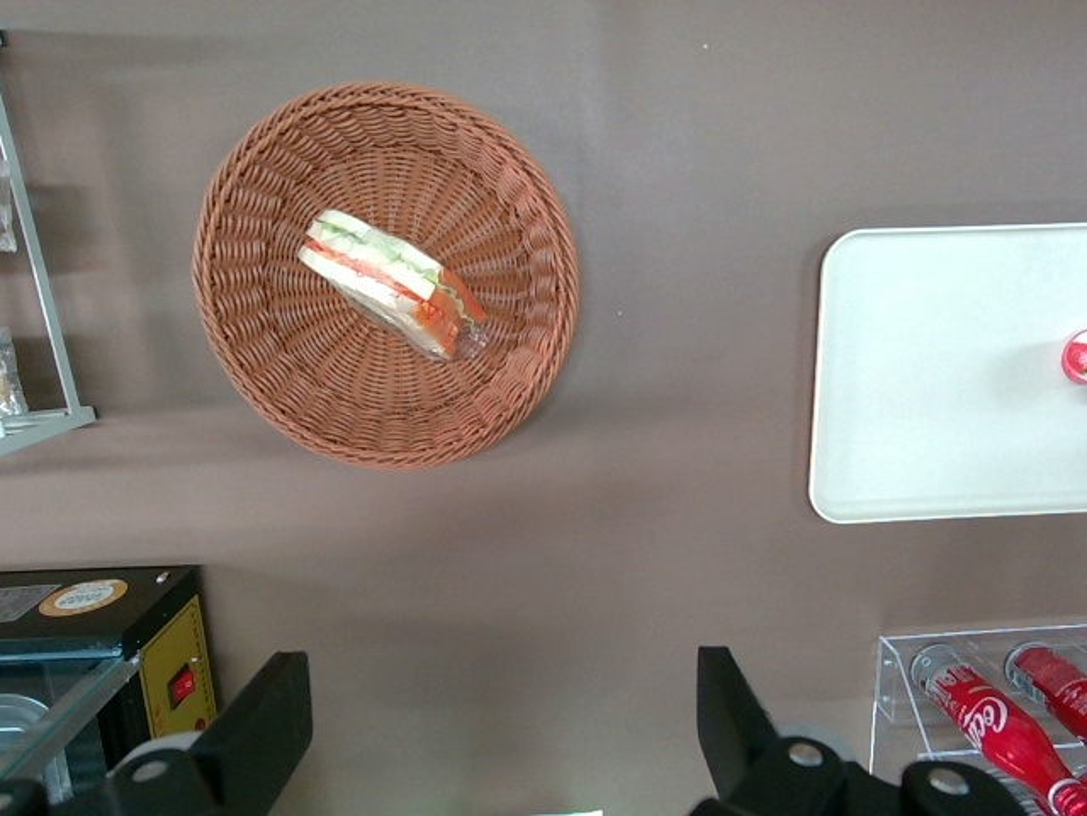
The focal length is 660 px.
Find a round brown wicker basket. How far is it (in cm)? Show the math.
Location: (306, 395)
Opposite edges: (192, 275), (578, 275)
Size in the image = 578 - 192 = 386 px
Real size ≈ 29.6 cm
Depth = focal length * real size / size in the image = 660 * 29.6 / 386 = 50.6 cm
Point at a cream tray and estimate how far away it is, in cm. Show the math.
Location: (950, 373)
Opposite edges: (947, 228), (947, 517)
Size in the image = 517 - 228 = 289 px
Real size ≈ 26.5 cm
Depth = focal length * real size / size in the image = 660 * 26.5 / 289 = 60.5 cm
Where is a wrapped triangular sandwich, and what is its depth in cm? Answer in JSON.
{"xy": [394, 283], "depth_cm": 45.1}
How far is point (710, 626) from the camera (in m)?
0.642
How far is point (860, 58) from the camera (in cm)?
52.9
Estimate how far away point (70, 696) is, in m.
0.455
